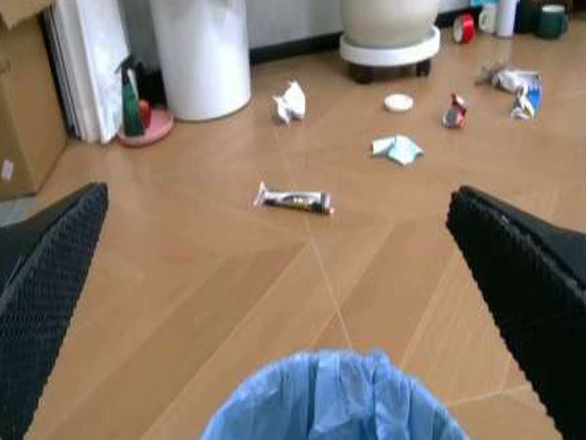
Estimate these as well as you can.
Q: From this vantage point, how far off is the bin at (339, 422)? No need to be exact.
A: 411 mm
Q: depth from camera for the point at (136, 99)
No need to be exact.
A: 1409 mm
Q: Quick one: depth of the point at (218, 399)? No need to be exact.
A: 698 mm
